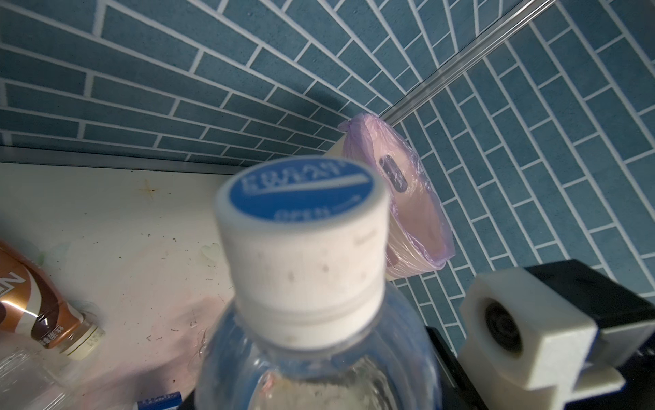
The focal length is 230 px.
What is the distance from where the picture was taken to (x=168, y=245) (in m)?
0.369

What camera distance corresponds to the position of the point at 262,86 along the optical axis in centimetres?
37.2

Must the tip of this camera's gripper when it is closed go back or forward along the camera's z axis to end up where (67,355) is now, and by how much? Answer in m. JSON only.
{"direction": "forward", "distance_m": 0.160}

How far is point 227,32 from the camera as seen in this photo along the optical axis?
0.277 metres

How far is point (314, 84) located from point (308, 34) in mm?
95

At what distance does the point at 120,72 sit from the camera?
269mm

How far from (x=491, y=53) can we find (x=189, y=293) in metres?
0.755

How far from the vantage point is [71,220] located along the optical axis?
0.298 meters

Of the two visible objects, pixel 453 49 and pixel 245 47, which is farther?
pixel 453 49

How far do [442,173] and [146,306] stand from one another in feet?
2.169

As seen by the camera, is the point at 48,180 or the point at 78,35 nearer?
the point at 78,35

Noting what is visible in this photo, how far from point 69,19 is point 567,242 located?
80.9 cm

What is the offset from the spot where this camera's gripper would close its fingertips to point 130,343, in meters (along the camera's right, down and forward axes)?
(-0.241, 0.091, 0.200)

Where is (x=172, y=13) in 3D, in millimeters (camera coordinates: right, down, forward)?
(-152, -205, 239)

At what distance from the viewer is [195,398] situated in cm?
7.3

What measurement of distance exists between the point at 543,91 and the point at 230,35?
59.4cm

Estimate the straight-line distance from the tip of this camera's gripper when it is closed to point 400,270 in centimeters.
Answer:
27.0

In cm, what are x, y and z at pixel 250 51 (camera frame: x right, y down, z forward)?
(-9.3, -21.9, 31.1)

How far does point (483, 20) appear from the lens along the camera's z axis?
1.495 feet

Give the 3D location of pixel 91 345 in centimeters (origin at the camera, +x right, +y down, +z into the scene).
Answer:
(-24.8, 12.3, 24.9)

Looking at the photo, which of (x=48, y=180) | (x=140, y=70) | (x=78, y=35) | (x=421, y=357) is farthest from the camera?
(x=48, y=180)

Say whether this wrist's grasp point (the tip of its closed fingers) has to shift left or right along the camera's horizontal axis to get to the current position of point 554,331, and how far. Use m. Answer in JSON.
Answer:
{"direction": "right", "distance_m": 0.066}

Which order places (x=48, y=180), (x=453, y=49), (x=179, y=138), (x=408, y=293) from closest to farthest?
(x=48, y=180) < (x=179, y=138) < (x=453, y=49) < (x=408, y=293)

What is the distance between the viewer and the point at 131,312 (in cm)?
30.6

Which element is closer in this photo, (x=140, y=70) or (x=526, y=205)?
(x=140, y=70)

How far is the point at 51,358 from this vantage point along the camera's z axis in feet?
0.804

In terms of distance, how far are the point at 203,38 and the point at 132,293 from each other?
0.319m
